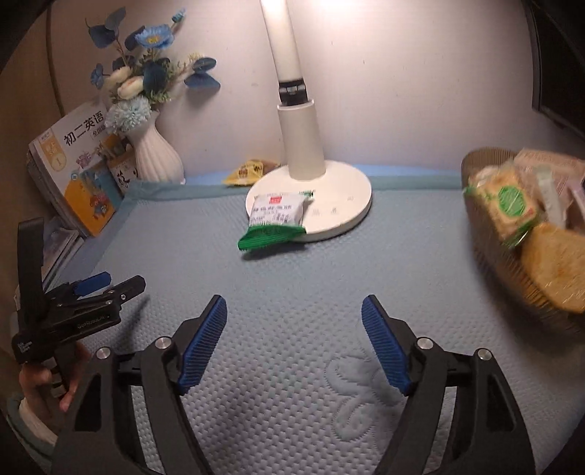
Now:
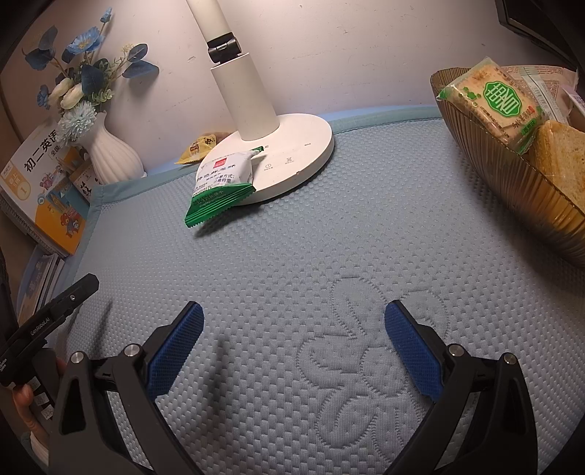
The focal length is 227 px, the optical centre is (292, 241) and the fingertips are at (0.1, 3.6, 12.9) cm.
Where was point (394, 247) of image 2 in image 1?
[407, 299]
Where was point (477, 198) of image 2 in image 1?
[477, 268]
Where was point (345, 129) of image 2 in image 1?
[383, 187]
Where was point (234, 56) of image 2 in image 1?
[301, 101]
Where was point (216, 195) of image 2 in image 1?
[273, 230]
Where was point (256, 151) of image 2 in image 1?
[307, 195]
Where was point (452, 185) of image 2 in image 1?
[460, 254]
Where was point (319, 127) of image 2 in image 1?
[361, 183]
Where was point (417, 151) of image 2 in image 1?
[439, 221]
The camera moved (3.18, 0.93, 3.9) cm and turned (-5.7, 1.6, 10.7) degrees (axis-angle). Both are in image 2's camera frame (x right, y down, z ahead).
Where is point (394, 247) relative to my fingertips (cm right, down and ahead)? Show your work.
Match in image 1: (407, 299)
Lens distortion: too large to triangulate
Depth by eye: about 13.2 cm
Right of the camera: about 6.4 cm
Down from the camera: about 0.4 cm
Offset = (right, down, depth) - fingertips = (6.4, 0.4, 13.2) - (0.1, 3.6, 12.9) = (6.3, -3.2, 0.3) cm
Between the fingers? no
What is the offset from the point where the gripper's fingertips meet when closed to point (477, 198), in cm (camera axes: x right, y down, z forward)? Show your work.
Match in image 1: (477, 268)
Lens distortion: too large to triangulate
Depth by eye: about 13.0 cm
Right of the camera: about 14.3 cm
Down from the camera: about -3.3 cm
Offset = (right, down, depth) - fingertips = (14.3, -3.3, 13.0) - (0.1, 3.6, 12.9) = (14.2, -6.9, 0.1) cm
Between the fingers? no
